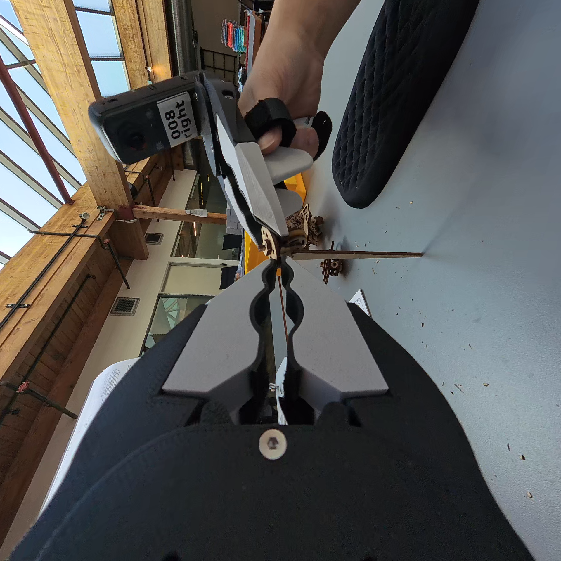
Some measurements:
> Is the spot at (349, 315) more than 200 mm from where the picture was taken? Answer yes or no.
No.
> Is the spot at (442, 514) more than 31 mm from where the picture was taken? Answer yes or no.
Yes.
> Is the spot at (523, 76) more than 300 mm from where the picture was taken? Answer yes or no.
No.
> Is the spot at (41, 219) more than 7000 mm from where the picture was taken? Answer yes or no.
No.
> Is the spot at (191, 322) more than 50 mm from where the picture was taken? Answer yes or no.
Yes.
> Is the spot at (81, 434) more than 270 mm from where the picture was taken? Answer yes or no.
Yes.
